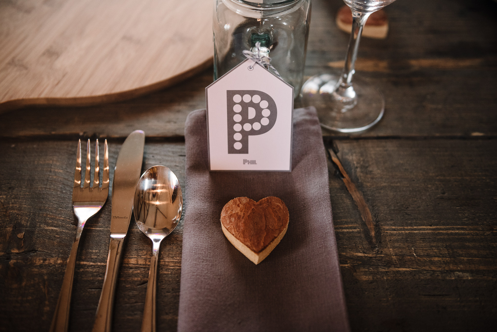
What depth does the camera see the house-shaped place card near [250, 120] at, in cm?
Relative to the camera, the house-shaped place card near [250, 120] sits at a depth of 34.5 centimeters.
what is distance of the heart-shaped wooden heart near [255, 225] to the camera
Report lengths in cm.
The estimated depth of the heart-shaped wooden heart near [255, 225] from the camera is 30.8 centimeters.
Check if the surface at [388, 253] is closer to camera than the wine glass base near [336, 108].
Yep.
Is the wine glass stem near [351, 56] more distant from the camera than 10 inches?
Yep.
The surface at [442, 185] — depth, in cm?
From where the picture was taken, the surface at [442, 185] is about 37.3 centimeters away.
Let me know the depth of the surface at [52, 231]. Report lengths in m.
Relative to the camera, the surface at [52, 231] sits at a depth of 0.333 meters.
